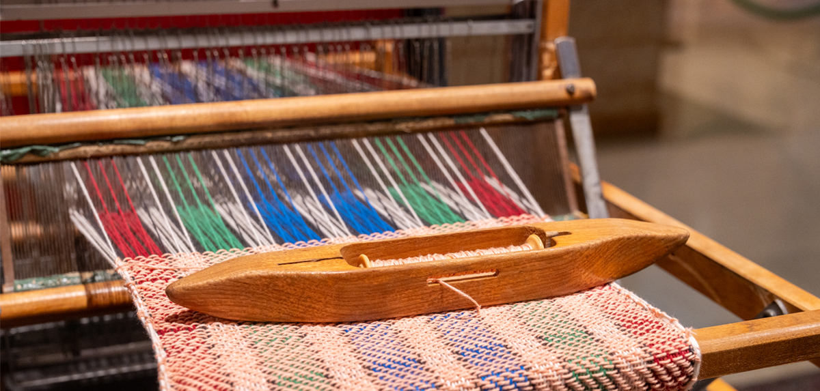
How much distance separates the camera from the metal rod at x=581, y=132? Measure in inches. A rough figure will do. Answer: 25
Seen from the camera, which is farther off, point x=352, y=284 or point x=333, y=118? Answer: point x=333, y=118
please estimate depth for point x=309, y=324
Measure in inches. A rough figure will do. Answer: 18
